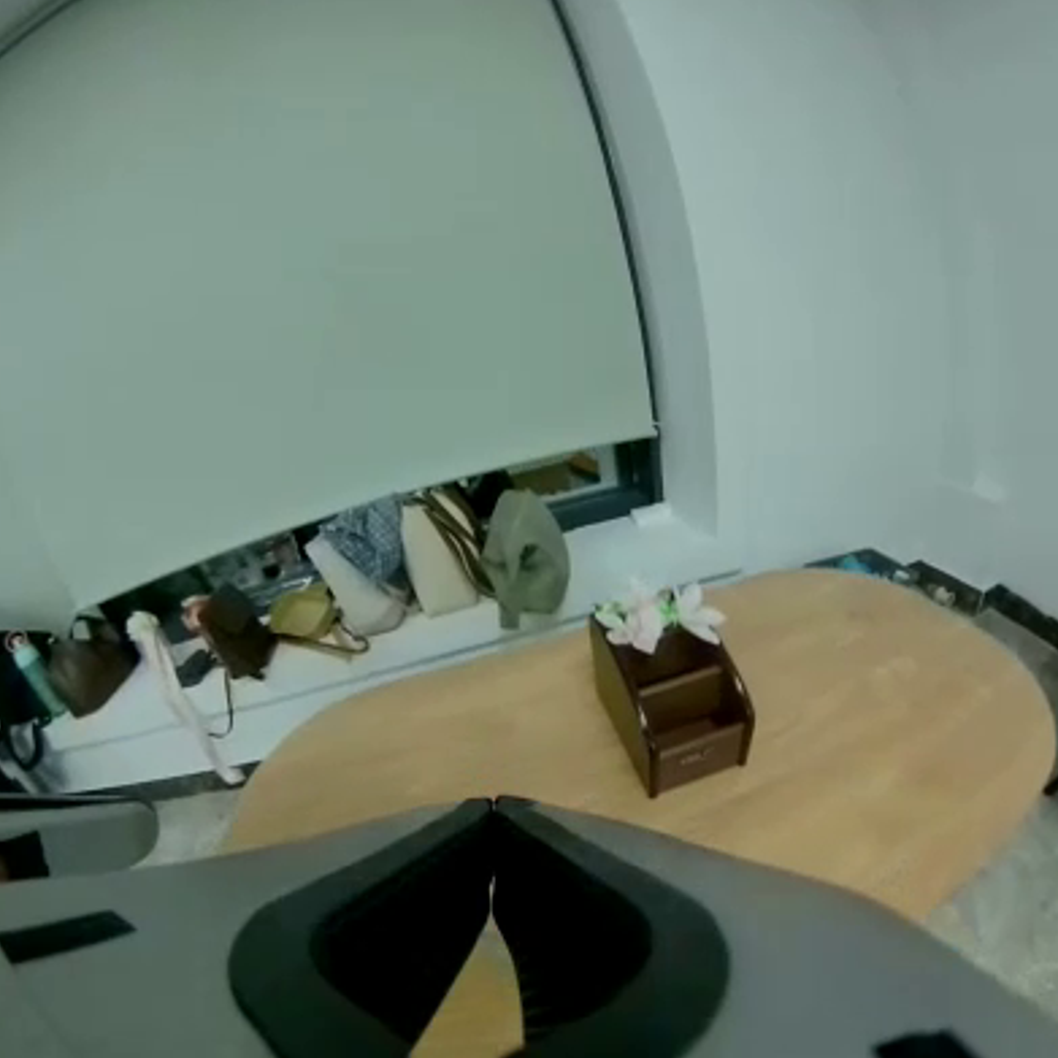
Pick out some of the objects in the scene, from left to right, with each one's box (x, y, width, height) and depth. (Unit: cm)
1. dark brown handbag: [181, 584, 98, 95]; 80.3 cm
2. cream handbag: [400, 501, 79, 116]; 84.3 cm
3. green-gray bag: [482, 490, 89, 138]; 76.6 cm
4. brown wooden box: [590, 620, 165, 176]; 35.6 cm
5. white flower: [595, 579, 71, 76]; 37.1 cm
6. white flower: [674, 584, 51, 60]; 36.1 cm

